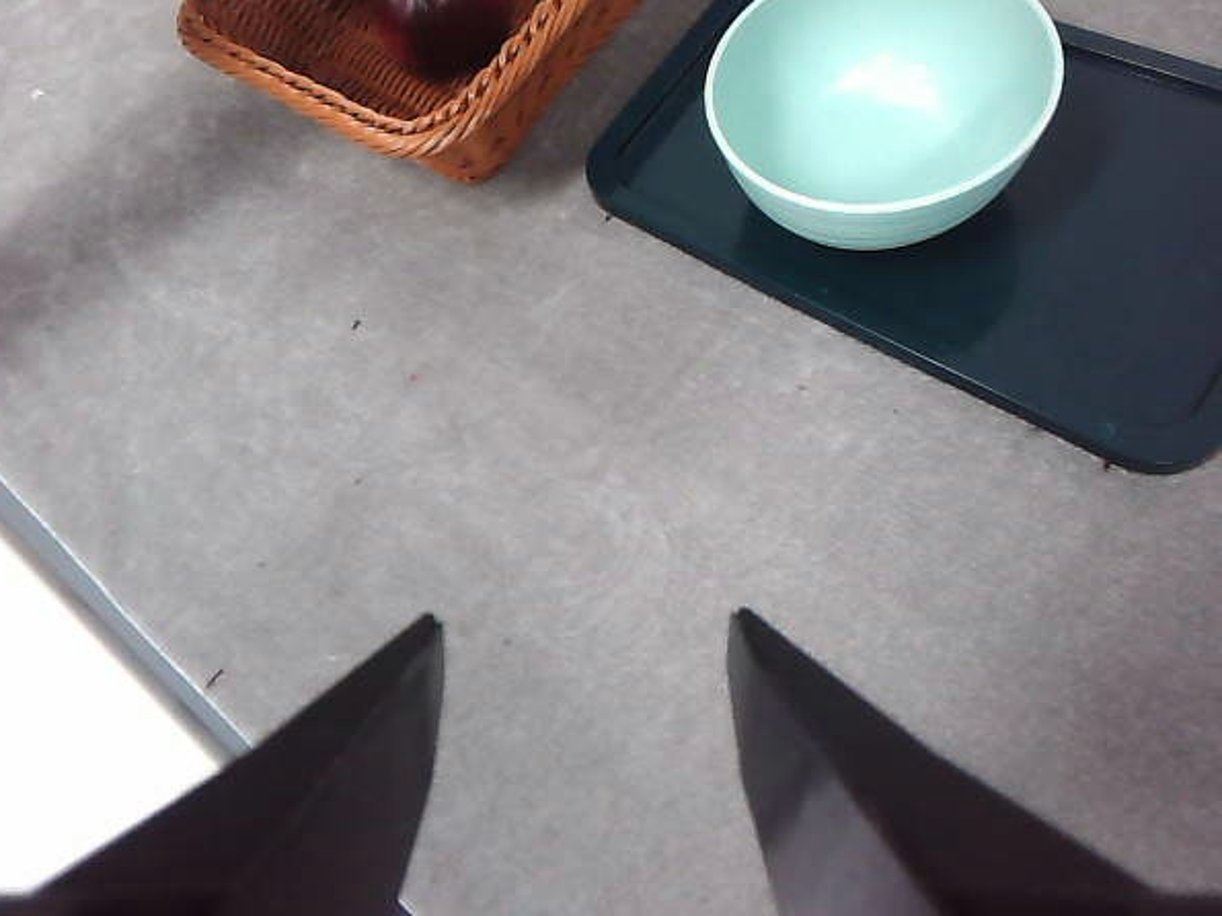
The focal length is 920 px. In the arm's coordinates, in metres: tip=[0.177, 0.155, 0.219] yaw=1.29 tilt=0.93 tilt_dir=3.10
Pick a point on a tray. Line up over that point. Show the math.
Tray: pixel (1068, 304)
Where the gripper would land: (765, 821)
Error right in the picture ≈ 0.124 m
Error up in the picture ≈ 0.167 m
Picture right, in the arm's axes = (cos(yaw), sin(yaw)) = (cos(1.29), sin(1.29)) = (0.277, 0.961)
Picture up, in the arm's axes = (-sin(yaw), cos(yaw)) = (-0.961, 0.277)
Move = error right × picture right + error up × picture up = 0.124 × (0.277, 0.961) + 0.167 × (-0.961, 0.277) = (-0.126, 0.165) m
New position = tip + move = (0.177, 0.155) + (-0.126, 0.165) = (0.051, 0.320) m
Distance to move = √((-0.126)² + 0.165²) = 0.208 m
Lined up to begin with (within 0.02 m)? 0.208 ≥ 0.02, so no
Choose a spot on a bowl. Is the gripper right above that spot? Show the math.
Bowl: pixel (882, 93)
Where the gripper would land: (765, 821)
Error right in the picture ≈ 0.075 m
Error up in the picture ≈ 0.271 m
Picture right, in the arm's axes = (cos(yaw), sin(yaw)) = (cos(1.29), sin(1.29)) = (0.277, 0.961)
Picture up, in the arm's axes = (-sin(yaw), cos(yaw)) = (-0.961, 0.277)
Move = error right × picture right + error up × picture up = 0.075 × (0.277, 0.961) + 0.271 × (-0.961, 0.277) = (-0.240, 0.147) m
New position = tip + move = (0.177, 0.155) + (-0.240, 0.147) = (-0.063, 0.302) m
Distance to move = √((-0.240)² + 0.147²) = 0.281 m
Lined up (within 0.02 m)? 0.281 ≥ 0.02, so no
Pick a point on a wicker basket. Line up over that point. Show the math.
Wicker basket: pixel (288, 31)
Where the gripper would land: (765, 821)
Error right in the picture ≈ -0.201 m
Error up in the picture ≈ 0.371 m
Picture right, in the arm's axes = (cos(yaw), sin(yaw)) = (cos(1.29), sin(1.29)) = (0.277, 0.961)
Picture up, in the arm's axes = (-sin(yaw), cos(yaw)) = (-0.961, 0.277)
Move = error right × picture right + error up × picture up = -0.201 × (0.277, 0.961) + 0.371 × (-0.961, 0.277) = (-0.412, -0.090) m
New position = tip + move = (0.177, 0.155) + (-0.412, -0.090) = (-0.235, 0.065) m
Distance to move = √((-0.412)² + (-0.090)²) = 0.422 m
Lined up to begin with (within 0.02 m)? 0.422 ≥ 0.02, so no
